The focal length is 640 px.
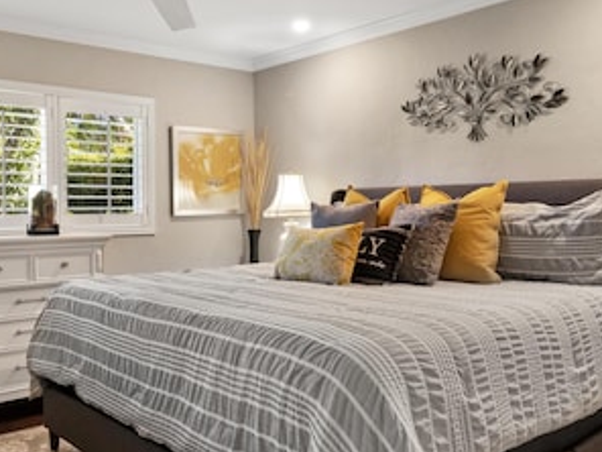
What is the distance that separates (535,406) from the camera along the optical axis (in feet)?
6.73

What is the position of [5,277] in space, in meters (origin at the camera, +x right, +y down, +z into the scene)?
(-1.76, 0.31, 3.67)

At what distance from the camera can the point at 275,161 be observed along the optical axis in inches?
214

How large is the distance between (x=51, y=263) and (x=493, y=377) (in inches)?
113

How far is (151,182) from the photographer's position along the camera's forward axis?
4.91 meters

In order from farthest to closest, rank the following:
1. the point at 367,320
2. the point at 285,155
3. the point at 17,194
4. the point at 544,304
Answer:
the point at 285,155 → the point at 17,194 → the point at 544,304 → the point at 367,320

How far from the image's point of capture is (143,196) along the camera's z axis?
192 inches

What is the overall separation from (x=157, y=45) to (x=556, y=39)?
286 cm

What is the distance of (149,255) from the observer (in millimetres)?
4921

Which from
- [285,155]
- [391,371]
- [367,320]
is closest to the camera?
[391,371]

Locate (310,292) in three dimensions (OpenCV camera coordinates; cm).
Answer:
(3, 28, 265)

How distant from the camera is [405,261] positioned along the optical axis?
3024mm

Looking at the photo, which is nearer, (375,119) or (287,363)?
(287,363)

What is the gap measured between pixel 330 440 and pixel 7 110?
3.58 metres

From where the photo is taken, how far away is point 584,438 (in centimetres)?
238

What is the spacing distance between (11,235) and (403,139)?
9.06 ft

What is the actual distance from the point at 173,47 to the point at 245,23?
81cm

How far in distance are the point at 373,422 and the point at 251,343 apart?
51cm

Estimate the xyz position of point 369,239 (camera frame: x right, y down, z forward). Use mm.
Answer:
(321, 66, 3081)

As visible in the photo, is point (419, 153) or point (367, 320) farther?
point (419, 153)

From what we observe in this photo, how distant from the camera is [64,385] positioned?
2870 mm

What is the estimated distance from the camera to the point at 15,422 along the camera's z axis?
3.65 m

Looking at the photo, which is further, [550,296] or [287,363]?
[550,296]
